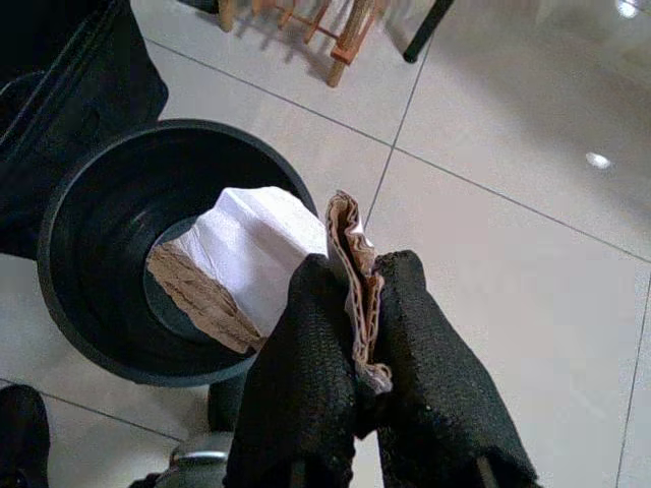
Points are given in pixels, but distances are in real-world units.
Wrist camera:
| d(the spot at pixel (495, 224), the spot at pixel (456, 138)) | 18cm |
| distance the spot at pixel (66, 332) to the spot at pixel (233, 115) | 45cm |
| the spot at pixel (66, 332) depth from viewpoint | 35cm |
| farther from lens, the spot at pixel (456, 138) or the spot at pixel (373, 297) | the spot at pixel (456, 138) |
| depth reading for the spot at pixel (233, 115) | 68cm |
